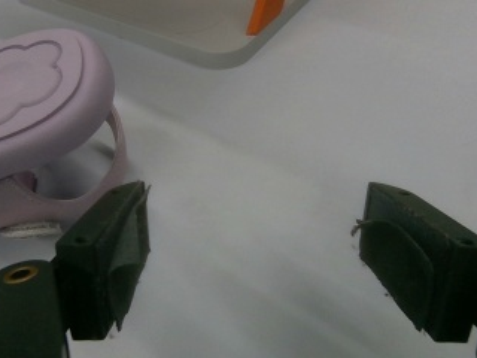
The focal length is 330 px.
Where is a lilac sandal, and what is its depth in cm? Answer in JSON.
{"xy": [12, 105], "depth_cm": 10.3}
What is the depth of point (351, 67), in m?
0.211
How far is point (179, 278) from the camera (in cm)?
13.3
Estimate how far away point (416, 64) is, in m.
0.210
